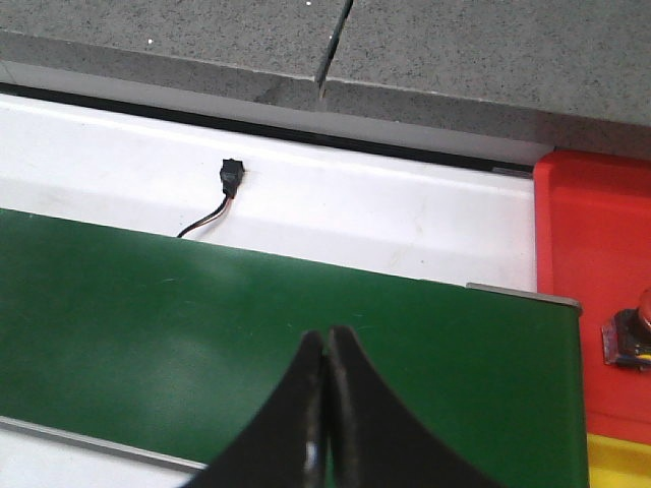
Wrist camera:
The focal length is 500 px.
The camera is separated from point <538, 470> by 293 mm.
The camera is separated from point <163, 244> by 381 mm.
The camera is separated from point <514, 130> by 443 mm.
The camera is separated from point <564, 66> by 450 mm.
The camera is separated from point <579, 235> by 459 mm.
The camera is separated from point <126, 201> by 491 mm.
